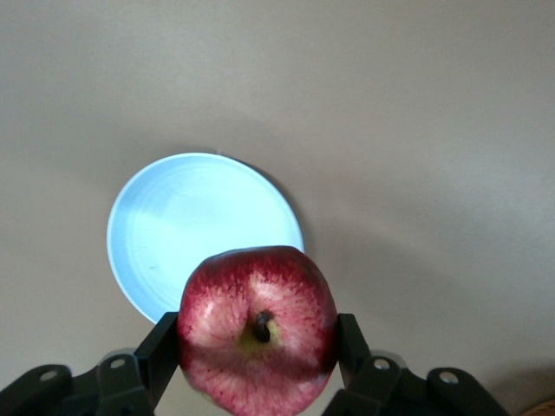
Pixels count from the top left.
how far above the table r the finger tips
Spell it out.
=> Nineteen centimetres.
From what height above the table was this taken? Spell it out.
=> Thirty-three centimetres.
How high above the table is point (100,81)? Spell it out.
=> Zero centimetres.
